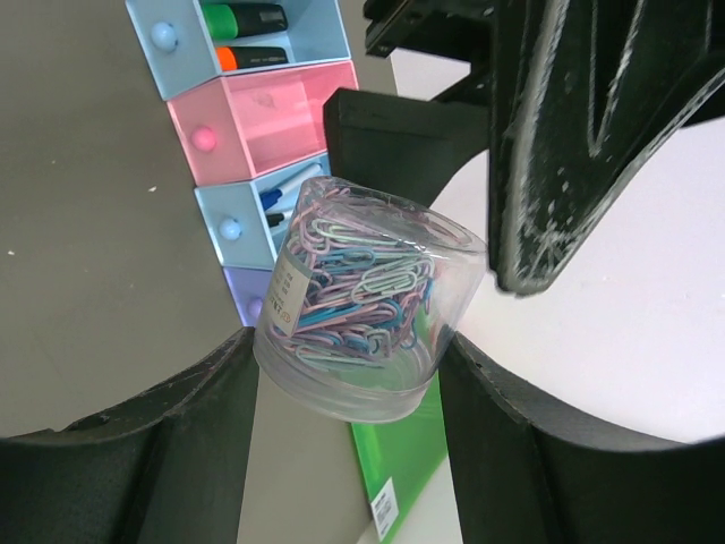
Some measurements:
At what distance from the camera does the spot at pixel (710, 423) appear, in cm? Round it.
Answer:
The depth is 59 centimeters.
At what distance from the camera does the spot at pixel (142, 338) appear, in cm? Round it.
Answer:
The depth is 35 centimeters.
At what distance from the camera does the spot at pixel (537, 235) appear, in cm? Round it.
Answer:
The depth is 9 centimeters.
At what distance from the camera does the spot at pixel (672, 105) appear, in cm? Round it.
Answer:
The depth is 10 centimeters.
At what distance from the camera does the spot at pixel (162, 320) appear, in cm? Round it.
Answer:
The depth is 36 centimeters.
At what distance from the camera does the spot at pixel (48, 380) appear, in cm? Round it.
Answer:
The depth is 30 centimeters.
